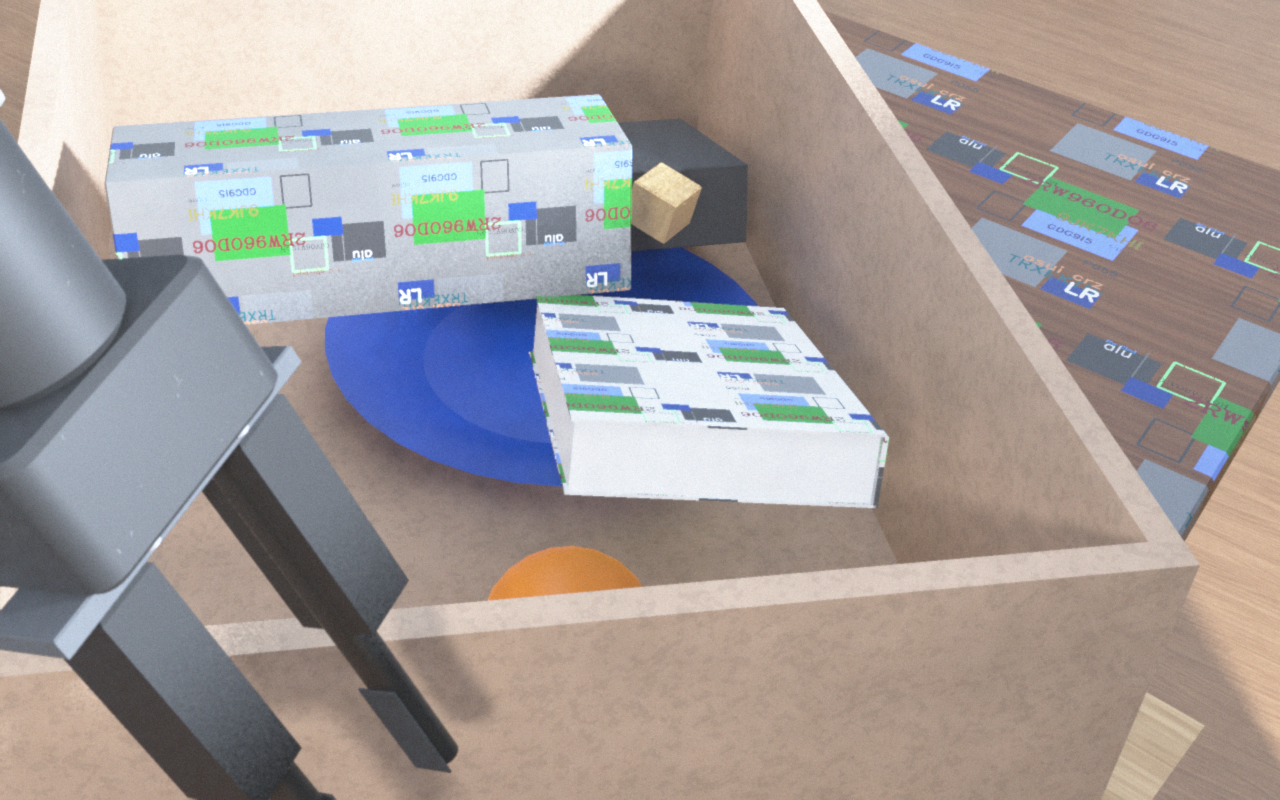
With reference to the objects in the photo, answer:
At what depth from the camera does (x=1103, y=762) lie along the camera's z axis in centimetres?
60.7

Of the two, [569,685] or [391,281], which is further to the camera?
[391,281]

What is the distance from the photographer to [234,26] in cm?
97.2

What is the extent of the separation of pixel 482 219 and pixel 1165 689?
125.1 cm

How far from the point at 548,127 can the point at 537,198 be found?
37mm

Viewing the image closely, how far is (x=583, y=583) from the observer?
2.097ft

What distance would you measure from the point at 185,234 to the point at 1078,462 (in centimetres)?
37.4

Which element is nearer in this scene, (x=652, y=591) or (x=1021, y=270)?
(x=652, y=591)

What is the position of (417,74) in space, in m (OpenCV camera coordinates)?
(-0.140, -0.205, 1.017)

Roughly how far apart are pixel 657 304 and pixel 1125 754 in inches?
11.23

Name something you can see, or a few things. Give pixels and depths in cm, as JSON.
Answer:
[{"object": "block", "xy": [663, 202], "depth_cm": 83.6}]

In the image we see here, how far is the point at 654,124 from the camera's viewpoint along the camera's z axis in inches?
38.59

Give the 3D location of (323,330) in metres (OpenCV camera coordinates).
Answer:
(-0.173, -0.038, 0.883)

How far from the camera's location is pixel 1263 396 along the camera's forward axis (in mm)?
923

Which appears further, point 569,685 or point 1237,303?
point 1237,303

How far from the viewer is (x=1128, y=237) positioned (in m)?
1.046

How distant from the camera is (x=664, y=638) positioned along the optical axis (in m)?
0.511

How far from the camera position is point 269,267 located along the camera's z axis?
69.6 cm
